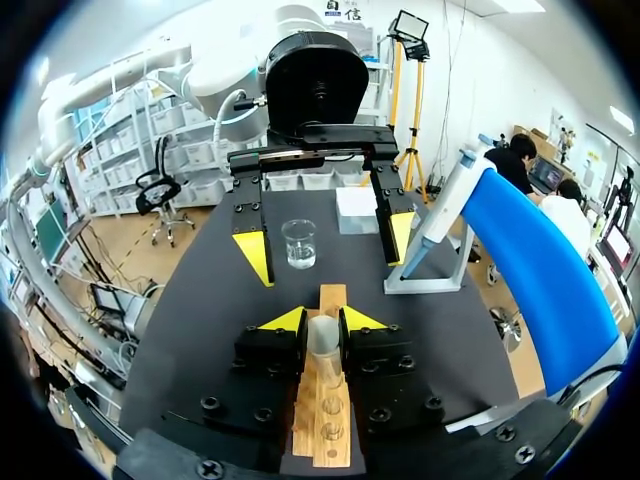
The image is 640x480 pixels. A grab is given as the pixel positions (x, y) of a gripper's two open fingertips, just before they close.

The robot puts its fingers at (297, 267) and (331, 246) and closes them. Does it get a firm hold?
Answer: No

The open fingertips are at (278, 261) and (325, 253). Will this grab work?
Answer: No

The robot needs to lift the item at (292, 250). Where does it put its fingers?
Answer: [[279, 245], [321, 240]]

